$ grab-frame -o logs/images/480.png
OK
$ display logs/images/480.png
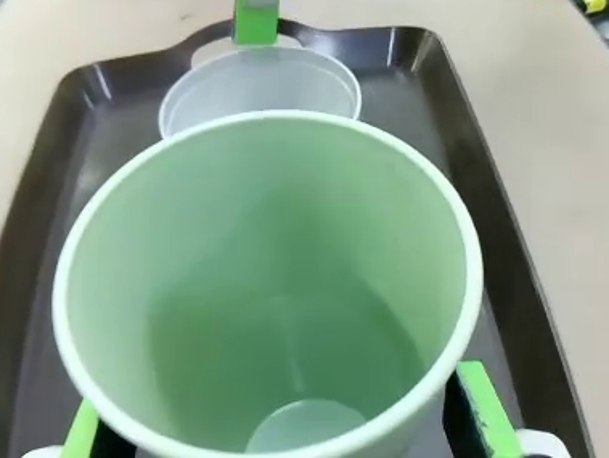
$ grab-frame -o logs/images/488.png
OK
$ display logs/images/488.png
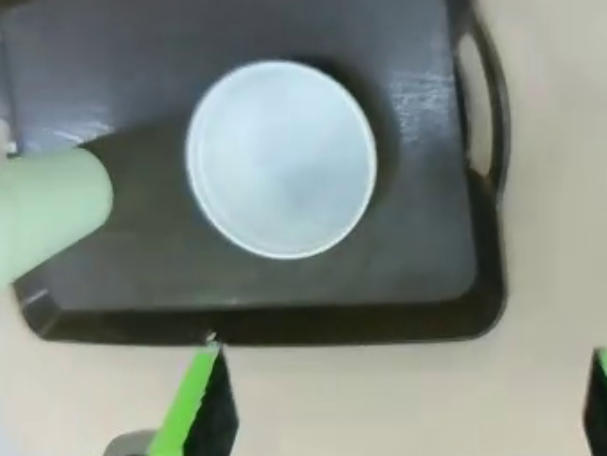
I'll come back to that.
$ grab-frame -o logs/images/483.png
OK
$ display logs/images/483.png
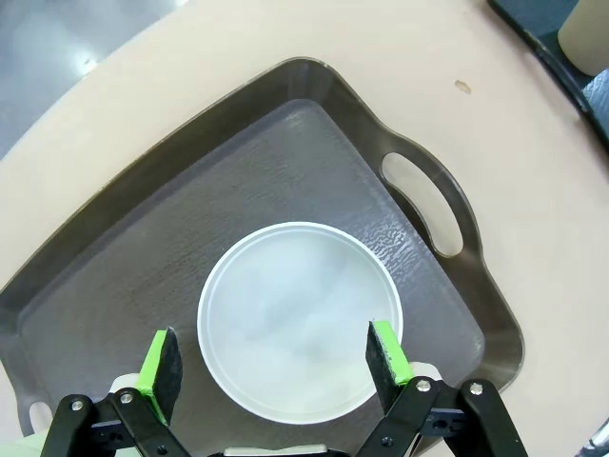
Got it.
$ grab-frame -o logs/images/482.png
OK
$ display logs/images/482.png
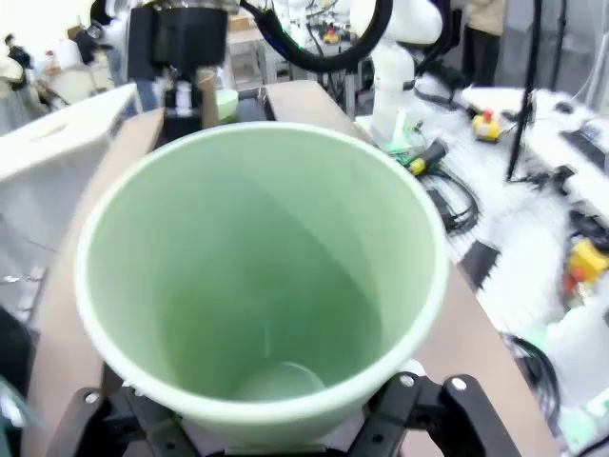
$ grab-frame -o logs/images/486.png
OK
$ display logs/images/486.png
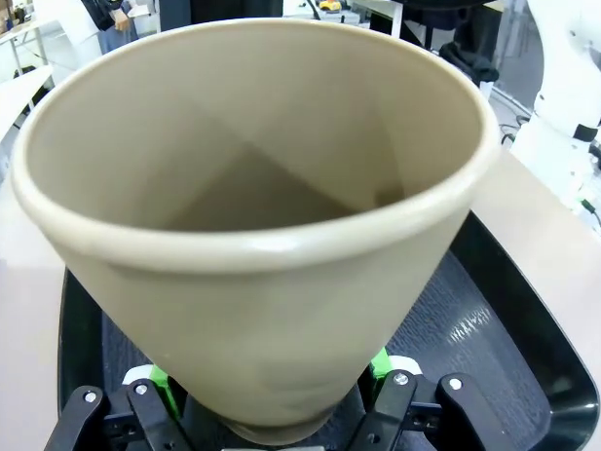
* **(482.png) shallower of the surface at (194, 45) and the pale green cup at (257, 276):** The pale green cup at (257, 276).
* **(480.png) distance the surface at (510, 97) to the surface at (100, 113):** 30.5 centimeters.
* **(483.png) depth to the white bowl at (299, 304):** 22.7 centimeters.
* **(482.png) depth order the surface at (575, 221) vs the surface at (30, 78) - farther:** The surface at (30, 78).
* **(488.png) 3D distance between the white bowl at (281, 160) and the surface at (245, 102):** 4.3 centimeters.
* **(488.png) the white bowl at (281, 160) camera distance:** 40.5 centimeters.
